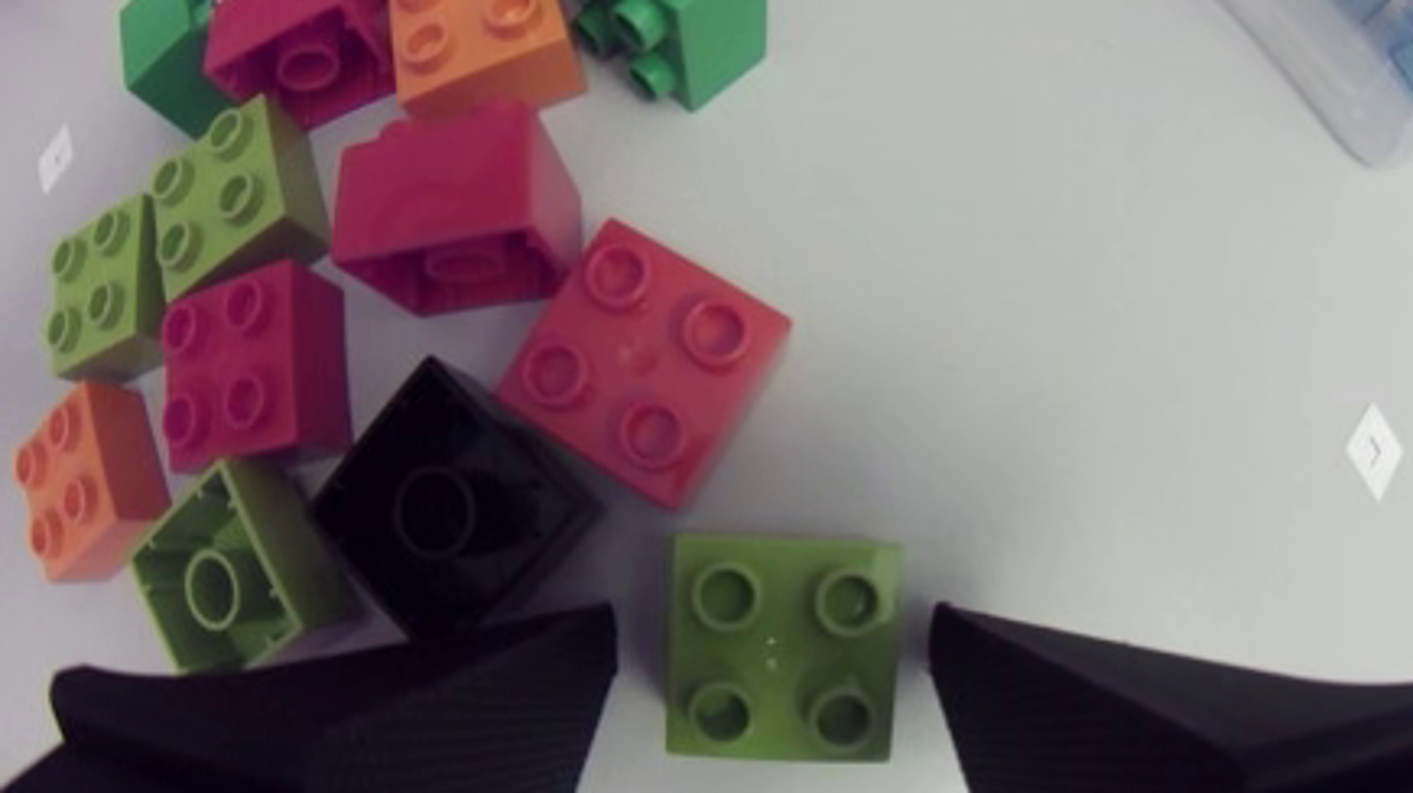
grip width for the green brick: 3.1 cm.
